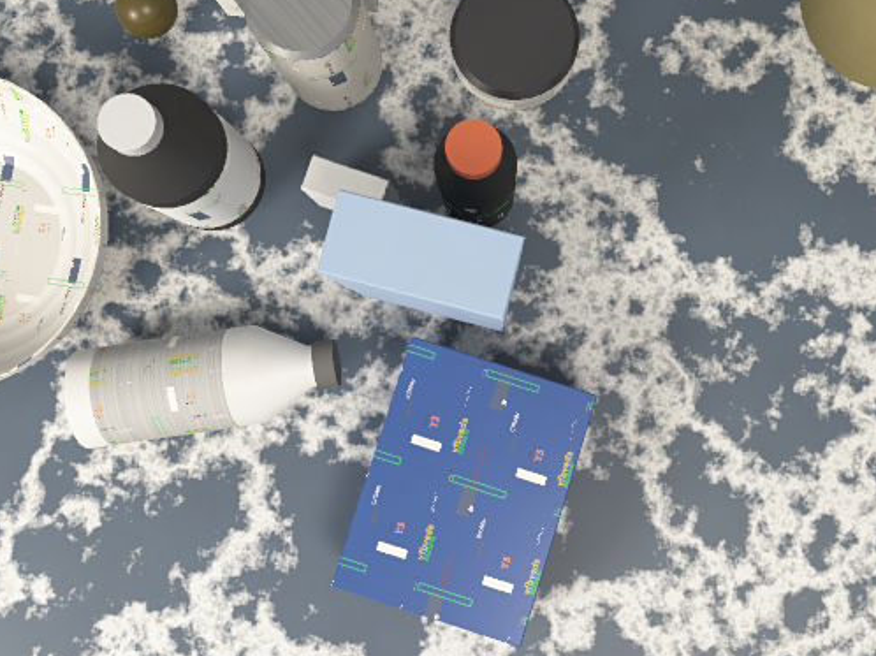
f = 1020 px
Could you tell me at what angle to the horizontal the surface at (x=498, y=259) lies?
About 0 deg.
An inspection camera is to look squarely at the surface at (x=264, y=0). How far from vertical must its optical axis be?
About 0 deg.
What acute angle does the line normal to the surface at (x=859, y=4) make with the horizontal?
About 0 deg.
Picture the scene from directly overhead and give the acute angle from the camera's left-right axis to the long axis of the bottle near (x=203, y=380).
About 8 deg.
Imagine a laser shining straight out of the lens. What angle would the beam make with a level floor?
About 86 deg.
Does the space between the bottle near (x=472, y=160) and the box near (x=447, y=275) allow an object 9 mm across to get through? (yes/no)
Yes.
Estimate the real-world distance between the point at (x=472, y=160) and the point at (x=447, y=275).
About 70 mm.
